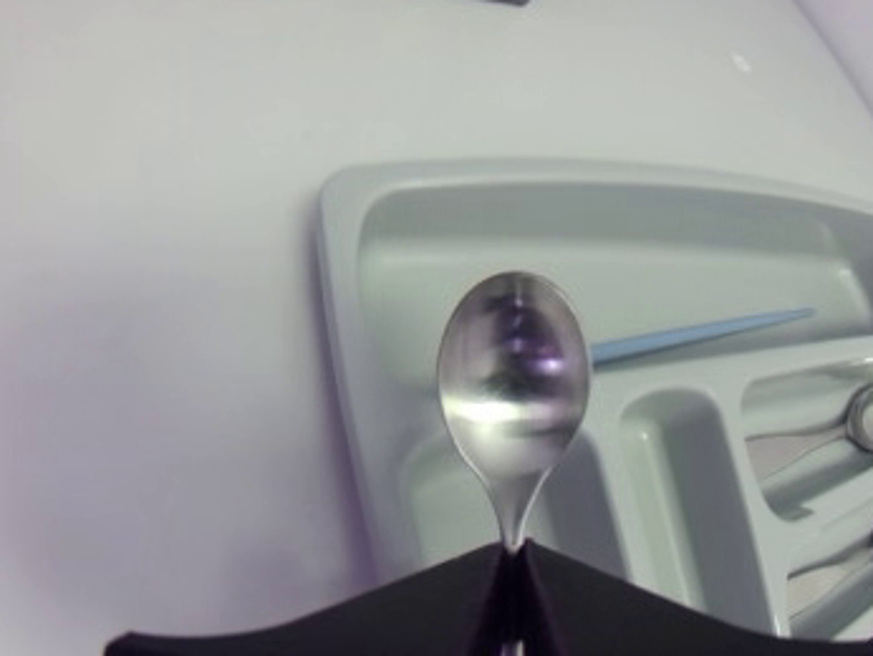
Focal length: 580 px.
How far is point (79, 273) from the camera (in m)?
0.153
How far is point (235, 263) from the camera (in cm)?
18.0
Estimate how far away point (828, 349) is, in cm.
22.0
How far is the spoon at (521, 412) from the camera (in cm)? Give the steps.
Real size ≈ 2.5 cm
Edge pixels: (442, 412), (584, 412)
Size in pixels = 584 − 442 = 142 px
Depth = focal length × real size / size in pixels = 580 × 2.5 / 142 = 10.2 cm
